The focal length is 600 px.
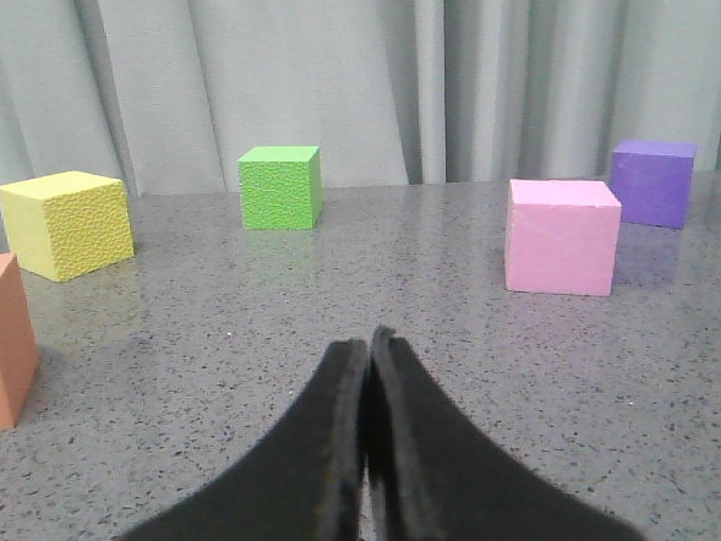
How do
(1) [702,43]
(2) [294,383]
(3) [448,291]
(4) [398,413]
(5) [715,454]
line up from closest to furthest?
1. (4) [398,413]
2. (5) [715,454]
3. (2) [294,383]
4. (3) [448,291]
5. (1) [702,43]

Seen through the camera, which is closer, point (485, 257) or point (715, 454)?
point (715, 454)

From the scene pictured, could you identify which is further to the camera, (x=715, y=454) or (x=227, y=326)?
(x=227, y=326)

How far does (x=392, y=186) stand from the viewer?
643 mm

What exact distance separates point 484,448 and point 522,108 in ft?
2.12

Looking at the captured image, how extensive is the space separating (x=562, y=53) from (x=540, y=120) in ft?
0.25

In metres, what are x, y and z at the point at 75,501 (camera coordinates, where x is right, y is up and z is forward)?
(-0.105, -0.085, 0.229)

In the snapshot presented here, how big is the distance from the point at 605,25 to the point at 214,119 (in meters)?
0.42

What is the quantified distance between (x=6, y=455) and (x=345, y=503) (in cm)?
23.3

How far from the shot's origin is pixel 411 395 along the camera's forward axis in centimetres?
9.4

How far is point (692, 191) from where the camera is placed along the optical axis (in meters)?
0.60

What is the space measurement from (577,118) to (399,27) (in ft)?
0.71

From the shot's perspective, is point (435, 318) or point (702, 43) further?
point (702, 43)

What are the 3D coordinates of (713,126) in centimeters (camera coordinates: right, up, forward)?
(38.8, 15.9, 65.5)

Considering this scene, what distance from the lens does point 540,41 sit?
0.64 meters

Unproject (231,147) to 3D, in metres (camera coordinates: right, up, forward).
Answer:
(-0.135, 0.129, 0.627)

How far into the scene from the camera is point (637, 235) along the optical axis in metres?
0.48

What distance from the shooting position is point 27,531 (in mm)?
215

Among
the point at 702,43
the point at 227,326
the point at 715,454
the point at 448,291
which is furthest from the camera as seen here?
the point at 702,43

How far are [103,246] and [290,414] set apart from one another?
391 mm

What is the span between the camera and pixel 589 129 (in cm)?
66.2

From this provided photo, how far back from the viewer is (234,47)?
1.942 ft

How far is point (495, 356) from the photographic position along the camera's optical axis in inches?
12.34
